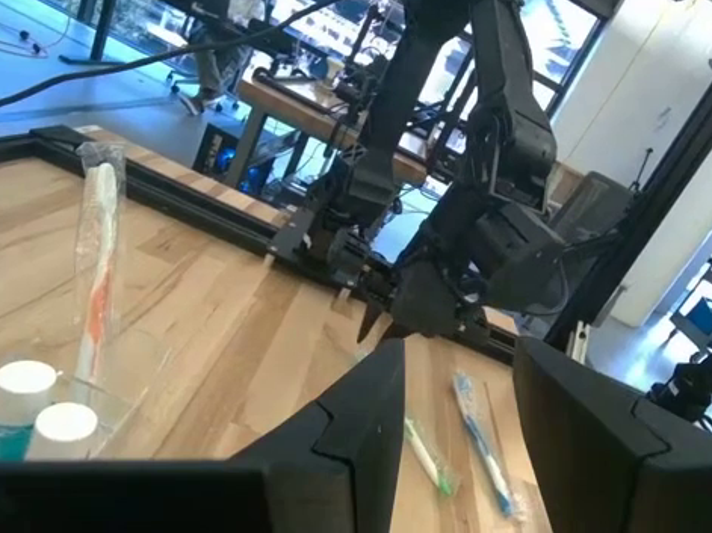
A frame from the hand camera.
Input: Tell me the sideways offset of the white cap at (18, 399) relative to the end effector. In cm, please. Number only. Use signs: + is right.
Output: -18.3
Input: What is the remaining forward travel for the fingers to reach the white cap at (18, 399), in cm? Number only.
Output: 7.9
